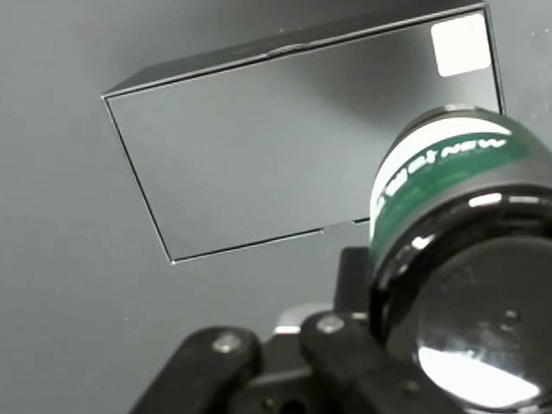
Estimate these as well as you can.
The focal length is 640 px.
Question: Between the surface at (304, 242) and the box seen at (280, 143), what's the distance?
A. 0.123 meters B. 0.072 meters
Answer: A

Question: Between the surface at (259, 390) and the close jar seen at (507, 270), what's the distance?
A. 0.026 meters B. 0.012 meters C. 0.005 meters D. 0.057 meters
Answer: D

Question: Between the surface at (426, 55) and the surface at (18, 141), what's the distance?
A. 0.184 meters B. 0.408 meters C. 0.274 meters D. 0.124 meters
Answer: C

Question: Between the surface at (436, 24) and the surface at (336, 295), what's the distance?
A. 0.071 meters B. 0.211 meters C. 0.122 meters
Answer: B

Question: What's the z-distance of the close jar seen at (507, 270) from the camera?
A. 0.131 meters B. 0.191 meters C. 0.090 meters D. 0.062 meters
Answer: A

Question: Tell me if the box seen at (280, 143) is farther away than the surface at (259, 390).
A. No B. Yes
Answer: B

